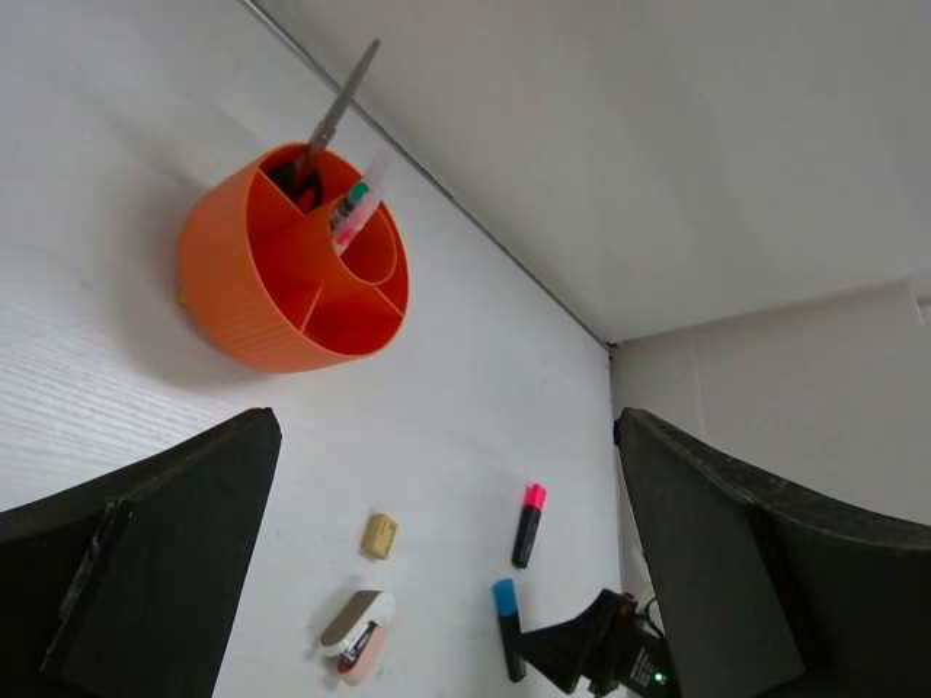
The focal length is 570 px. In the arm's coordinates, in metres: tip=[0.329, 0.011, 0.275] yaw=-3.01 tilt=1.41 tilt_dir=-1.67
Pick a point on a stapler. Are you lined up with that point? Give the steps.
Stapler: pixel (357, 617)
Spot straight below the gripper: (34, 505)
Offset right in the picture ≈ 0.220 m
Offset up in the picture ≈ -0.058 m
Picture right, in the arm's axes = (cos(yaw), sin(yaw)) = (cos(-3.01), sin(-3.01)) = (-0.991, -0.131)
Picture up, in the arm's axes = (-sin(yaw), cos(yaw)) = (0.131, -0.991)
Move = offset right × picture right + offset up × picture up = 0.220 × (-0.991, -0.131) + (-0.058) × (0.131, -0.991) = (-0.226, 0.029) m
Goal = tip + move = (0.329, 0.011) + (-0.226, 0.029) = (0.103, 0.040) m
Length of the move = √((-0.226)² + 0.029²) = 0.228 m
Lined up (within 0.02 m)? 0.228 ≥ 0.02, so no
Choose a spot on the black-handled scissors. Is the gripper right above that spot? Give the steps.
Black-handled scissors: pixel (338, 109)
Spot straight below the gripper: (34, 505)
Offset right in the picture ≈ 0.060 m
Offset up in the picture ≈ 0.242 m
Picture right, in the arm's axes = (cos(yaw), sin(yaw)) = (cos(-3.01), sin(-3.01)) = (-0.991, -0.131)
Picture up, in the arm's axes = (-sin(yaw), cos(yaw)) = (0.131, -0.991)
Move = offset right × picture right + offset up × picture up = 0.060 × (-0.991, -0.131) + 0.242 × (0.131, -0.991) = (-0.028, -0.248) m
Goal = tip + move = (0.329, 0.011) + (-0.028, -0.248) = (0.301, -0.237) m
Length of the move = √((-0.028)² + (-0.248)²) = 0.250 m
Lined up (within 0.02 m)? 0.250 ≥ 0.02, so no
